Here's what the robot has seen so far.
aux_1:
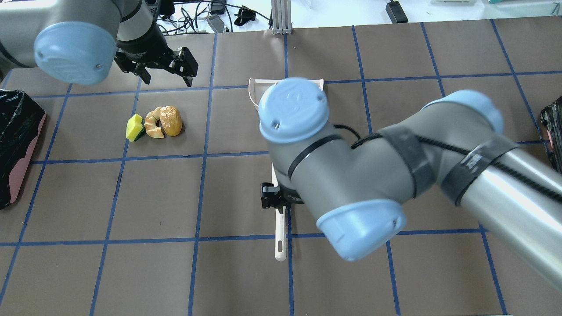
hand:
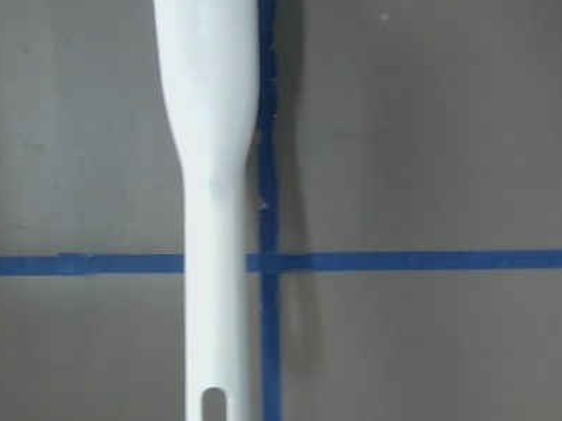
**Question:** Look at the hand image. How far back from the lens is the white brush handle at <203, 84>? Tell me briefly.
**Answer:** Somewhere near 25.2 cm.

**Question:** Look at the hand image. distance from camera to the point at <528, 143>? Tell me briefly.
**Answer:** 31.5 cm or so.

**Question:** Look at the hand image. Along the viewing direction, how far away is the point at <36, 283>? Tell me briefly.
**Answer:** It's about 33.2 cm away.

